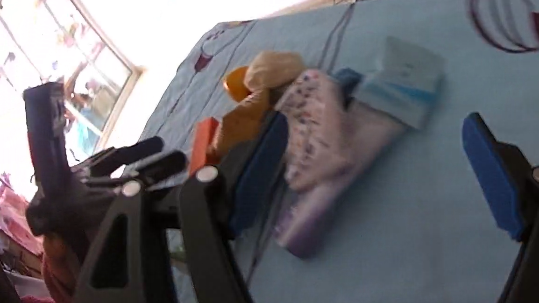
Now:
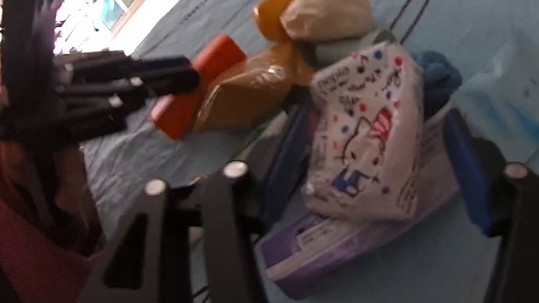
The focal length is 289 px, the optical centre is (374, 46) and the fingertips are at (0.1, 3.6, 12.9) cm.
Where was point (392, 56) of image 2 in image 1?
[312, 75]
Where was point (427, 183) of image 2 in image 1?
[359, 143]
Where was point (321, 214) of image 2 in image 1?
[301, 190]
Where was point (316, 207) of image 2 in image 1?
[297, 184]
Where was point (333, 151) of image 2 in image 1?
[299, 148]
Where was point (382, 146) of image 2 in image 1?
[318, 125]
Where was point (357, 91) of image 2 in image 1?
[302, 107]
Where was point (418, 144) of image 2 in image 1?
[342, 120]
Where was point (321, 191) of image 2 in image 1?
[297, 171]
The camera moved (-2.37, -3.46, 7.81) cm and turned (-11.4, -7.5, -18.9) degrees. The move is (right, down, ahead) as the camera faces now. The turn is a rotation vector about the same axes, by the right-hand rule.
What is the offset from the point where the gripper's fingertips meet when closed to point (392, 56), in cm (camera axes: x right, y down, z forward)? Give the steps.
In image 1: (312, 75)
Lens distortion: small
Corrected for the turn = (312, 75) rotated by (11.4, 7.5, 18.9) degrees = (353, 3)
Disparity in y = 3 - 56 = -53 px
Pixels from centre = 3 - 46 = -43 px
Depth = (focal length * move down - pixels from centre * move ahead) / disparity = (289 * (-3.46) - (-43) * 7.81) / (-53) = (-999.94 - (-335.83)) / (-53) = -664.11 / (-53) = 12.5 cm
Right of the camera = (x - centre x) * depth / focal length = (392 - 374) * 12.5 / 289 = 0.8 cm
Down from the camera = (y - centre y) * depth / focal length = (56 - 46) * 12.5 / 289 = 0.4 cm
Offset = (right, down, depth) - fingertips = (0.8, 0.4, 12.5) - (0.1, 3.6, 12.9) = (0.7, -3.2, -0.4) cm
Between the fingers? no
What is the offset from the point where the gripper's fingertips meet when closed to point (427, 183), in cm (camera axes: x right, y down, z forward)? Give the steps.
In image 1: (359, 143)
Lens distortion: too large to triangulate
Depth ≈ 11.3 cm
Right of the camera ≈ 2.3 cm
Down from the camera ≈ 5.9 cm
Offset = (right, down, depth) - fingertips = (2.3, 5.9, 11.3) - (0.1, 3.6, 12.9) = (2.2, 2.3, -1.6) cm
Between the fingers? maybe
